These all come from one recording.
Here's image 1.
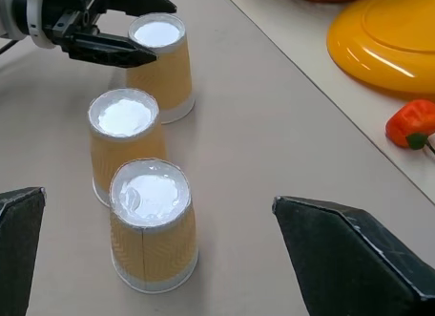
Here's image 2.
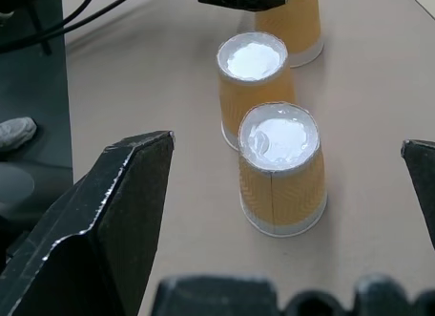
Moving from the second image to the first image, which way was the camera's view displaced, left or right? right
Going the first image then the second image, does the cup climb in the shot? yes
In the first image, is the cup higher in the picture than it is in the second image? no
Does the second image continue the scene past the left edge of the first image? yes
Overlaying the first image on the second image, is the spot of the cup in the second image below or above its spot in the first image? above
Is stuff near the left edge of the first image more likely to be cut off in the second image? no
